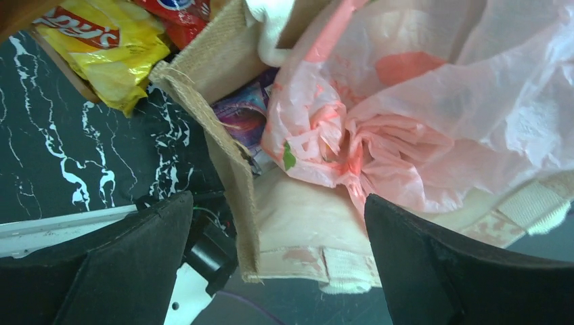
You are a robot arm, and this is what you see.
How far must the jaws travel forward to reach the level of the pink bag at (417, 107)? -> around 9.5 centimeters
What lateral offset do the fingertips have to make up to be aligned with the pink bag? -> right by 10.6 centimeters
